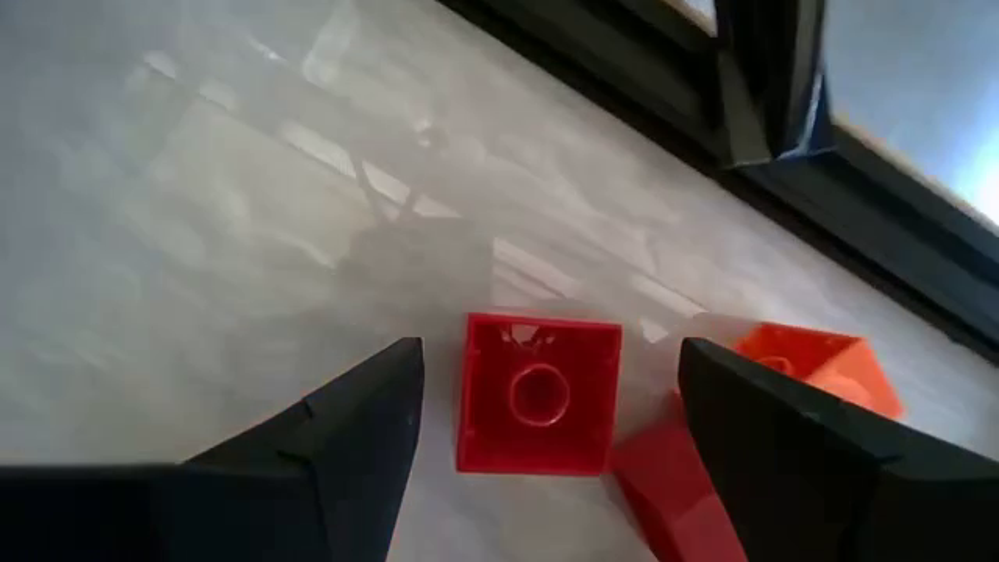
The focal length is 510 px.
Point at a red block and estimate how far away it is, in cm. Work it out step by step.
Pixel: (539, 375)
Edges: (532, 473), (544, 319)
Size in the image = sqrt((544 - 532)**2 + (473 - 319)**2) = 154 px
Real size ~ 3.3 cm
Depth = focal length * real size / size in the image = 510 * 3.3 / 154 = 10.9 cm
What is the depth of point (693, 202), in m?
0.130
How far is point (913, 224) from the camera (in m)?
0.123
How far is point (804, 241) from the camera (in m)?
0.133
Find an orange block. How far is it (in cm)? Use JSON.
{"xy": [828, 359], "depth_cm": 10.2}
